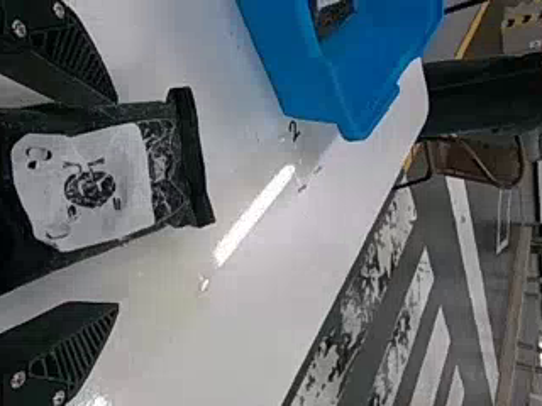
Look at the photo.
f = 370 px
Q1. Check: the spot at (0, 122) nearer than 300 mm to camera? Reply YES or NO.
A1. YES

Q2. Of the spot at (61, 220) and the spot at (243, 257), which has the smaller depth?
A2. Pretty sure it's the spot at (61, 220).

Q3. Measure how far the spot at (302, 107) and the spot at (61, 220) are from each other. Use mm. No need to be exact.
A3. That's roughly 220 mm.

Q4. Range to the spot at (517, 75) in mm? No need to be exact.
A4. It's roughly 1200 mm from the lens.

